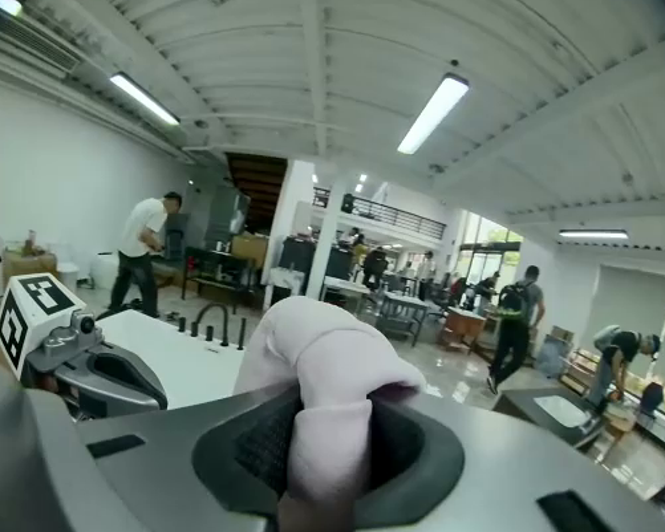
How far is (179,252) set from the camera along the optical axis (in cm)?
410.5

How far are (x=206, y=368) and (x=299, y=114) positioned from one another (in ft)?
9.648

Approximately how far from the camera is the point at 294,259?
3521mm

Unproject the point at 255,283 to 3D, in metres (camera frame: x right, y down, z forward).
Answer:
(-1.427, 0.307, 3.555)

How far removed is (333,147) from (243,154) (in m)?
1.862

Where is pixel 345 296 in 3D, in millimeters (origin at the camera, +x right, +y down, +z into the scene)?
(238, 546, 3535)

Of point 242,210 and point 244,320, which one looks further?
point 242,210

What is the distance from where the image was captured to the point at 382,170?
10.415 ft

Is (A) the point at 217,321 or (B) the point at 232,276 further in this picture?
(B) the point at 232,276

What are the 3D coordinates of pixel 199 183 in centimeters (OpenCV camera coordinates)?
(-352.1, -224.8, 462.5)

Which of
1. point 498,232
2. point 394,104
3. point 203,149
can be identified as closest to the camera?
point 394,104

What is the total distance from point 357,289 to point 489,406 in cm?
238.5

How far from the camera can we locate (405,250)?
611.3 centimetres

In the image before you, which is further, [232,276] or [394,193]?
[394,193]

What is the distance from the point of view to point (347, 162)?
3.120 m

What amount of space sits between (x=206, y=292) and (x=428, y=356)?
3944 millimetres

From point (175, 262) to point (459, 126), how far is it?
5538 mm

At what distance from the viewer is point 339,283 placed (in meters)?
3.178

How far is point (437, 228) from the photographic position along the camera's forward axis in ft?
19.457

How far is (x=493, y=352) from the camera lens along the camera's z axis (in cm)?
311.5

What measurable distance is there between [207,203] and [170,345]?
504.0 cm

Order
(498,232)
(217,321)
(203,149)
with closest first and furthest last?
1. (217,321)
2. (203,149)
3. (498,232)

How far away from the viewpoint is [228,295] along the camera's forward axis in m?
3.199
